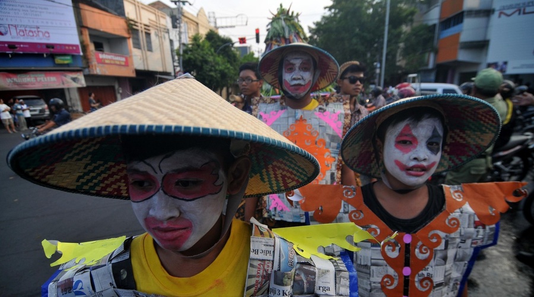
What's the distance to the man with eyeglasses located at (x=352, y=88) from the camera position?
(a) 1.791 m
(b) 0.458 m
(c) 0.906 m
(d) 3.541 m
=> (a) 1.791 m
